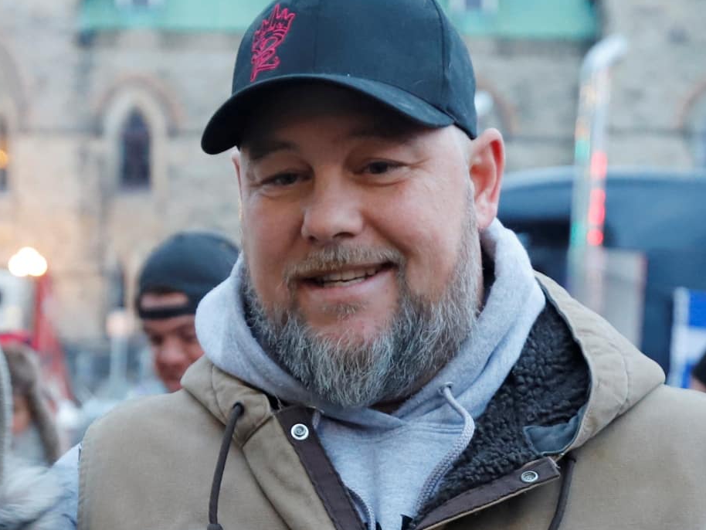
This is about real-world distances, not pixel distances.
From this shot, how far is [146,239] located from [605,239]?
17.1 m

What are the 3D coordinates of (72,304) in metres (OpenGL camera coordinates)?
(-6.16, -0.87, -24.23)

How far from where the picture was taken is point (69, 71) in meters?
24.6

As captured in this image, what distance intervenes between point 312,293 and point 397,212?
19cm

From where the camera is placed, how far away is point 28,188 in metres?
24.5

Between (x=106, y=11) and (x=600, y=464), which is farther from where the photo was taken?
(x=106, y=11)

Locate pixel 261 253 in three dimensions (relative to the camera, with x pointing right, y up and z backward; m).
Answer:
(-0.15, 0.02, -1.78)

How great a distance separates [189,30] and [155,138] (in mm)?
2573

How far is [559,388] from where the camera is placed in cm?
174

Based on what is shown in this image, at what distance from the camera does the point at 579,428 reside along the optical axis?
5.34ft

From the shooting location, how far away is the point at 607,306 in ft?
29.3

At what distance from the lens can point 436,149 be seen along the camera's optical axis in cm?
175

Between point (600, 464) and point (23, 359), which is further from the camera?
point (23, 359)

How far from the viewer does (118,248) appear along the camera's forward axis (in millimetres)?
24630

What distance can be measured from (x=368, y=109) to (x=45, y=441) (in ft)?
8.66

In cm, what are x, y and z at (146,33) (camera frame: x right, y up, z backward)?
(-463, 518, -2476)

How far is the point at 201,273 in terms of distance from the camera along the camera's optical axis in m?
3.69

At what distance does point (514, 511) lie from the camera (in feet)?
5.35

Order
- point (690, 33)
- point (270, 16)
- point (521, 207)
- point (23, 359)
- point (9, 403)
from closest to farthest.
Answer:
point (9, 403) → point (270, 16) → point (23, 359) → point (521, 207) → point (690, 33)

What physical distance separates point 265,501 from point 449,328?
1.30 ft

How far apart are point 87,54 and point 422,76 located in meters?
24.1

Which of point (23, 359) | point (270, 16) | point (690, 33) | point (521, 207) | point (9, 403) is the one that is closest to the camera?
point (9, 403)

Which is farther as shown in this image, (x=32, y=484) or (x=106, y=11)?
(x=106, y=11)
